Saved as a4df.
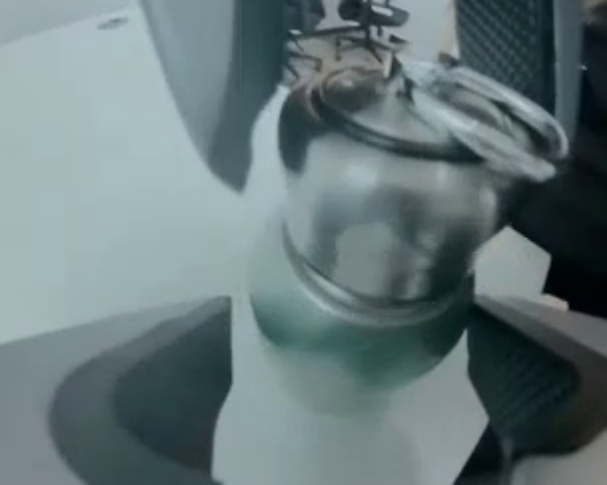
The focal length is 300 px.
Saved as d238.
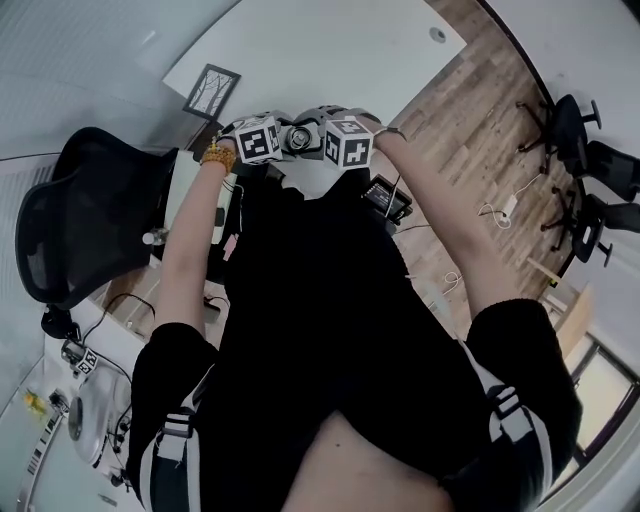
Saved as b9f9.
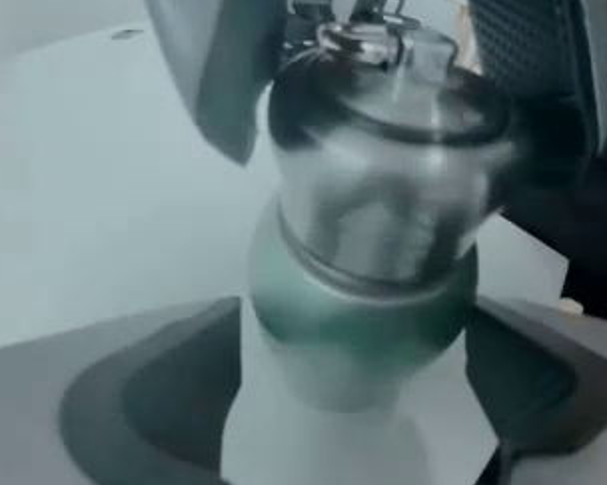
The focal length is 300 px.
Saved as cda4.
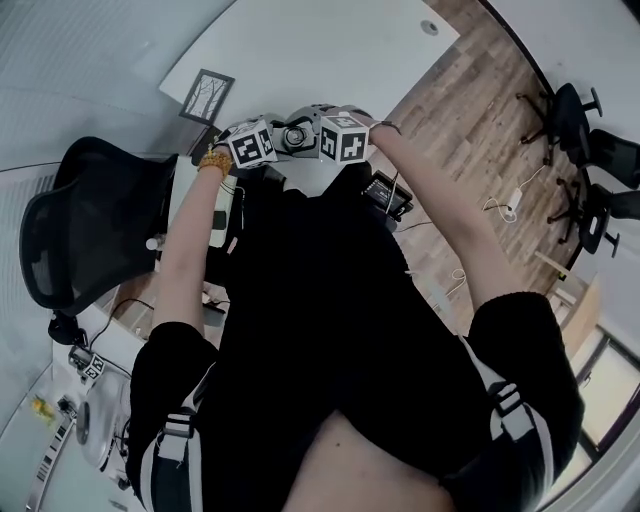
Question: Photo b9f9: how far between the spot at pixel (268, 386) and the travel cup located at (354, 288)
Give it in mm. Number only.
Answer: 105

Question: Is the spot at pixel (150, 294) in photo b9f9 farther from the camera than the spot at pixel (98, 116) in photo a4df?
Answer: no

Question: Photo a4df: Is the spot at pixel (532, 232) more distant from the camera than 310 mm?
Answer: no

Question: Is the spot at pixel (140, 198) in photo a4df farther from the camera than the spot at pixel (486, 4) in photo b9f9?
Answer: yes

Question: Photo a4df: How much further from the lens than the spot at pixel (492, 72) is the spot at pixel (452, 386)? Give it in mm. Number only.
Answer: 84

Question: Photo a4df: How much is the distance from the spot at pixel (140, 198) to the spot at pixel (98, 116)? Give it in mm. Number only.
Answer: 136

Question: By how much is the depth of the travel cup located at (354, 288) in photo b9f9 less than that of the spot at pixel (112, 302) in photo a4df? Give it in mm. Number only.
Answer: 103

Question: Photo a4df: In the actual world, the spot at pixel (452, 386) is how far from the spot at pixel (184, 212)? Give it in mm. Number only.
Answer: 203

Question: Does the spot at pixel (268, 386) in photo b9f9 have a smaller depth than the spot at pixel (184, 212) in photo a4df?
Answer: yes

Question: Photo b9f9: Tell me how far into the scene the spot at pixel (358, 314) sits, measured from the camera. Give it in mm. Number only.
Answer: 79

